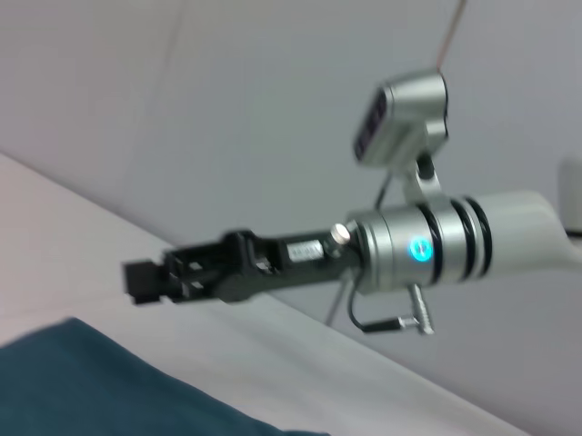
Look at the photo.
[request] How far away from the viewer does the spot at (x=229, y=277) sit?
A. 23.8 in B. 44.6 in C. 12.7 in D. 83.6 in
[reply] C.
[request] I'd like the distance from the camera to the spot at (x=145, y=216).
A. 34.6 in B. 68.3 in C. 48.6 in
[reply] A.
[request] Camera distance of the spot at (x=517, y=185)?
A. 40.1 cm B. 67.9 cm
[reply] B.
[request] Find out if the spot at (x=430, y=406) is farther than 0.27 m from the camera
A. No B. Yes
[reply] B.
